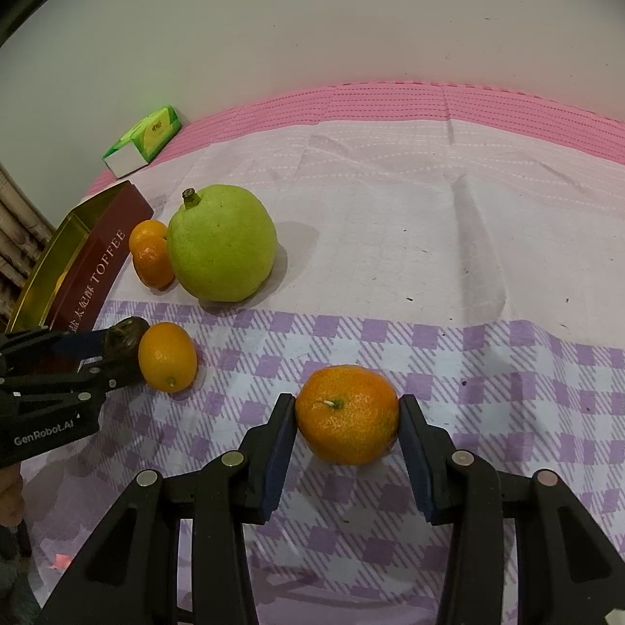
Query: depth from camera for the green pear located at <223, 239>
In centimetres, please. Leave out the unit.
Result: 13.2
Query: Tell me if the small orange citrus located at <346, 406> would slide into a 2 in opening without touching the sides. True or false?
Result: True.
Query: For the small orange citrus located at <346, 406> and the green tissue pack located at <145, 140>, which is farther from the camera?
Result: green tissue pack
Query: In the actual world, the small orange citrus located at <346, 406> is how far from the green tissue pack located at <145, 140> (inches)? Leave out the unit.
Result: 20.1
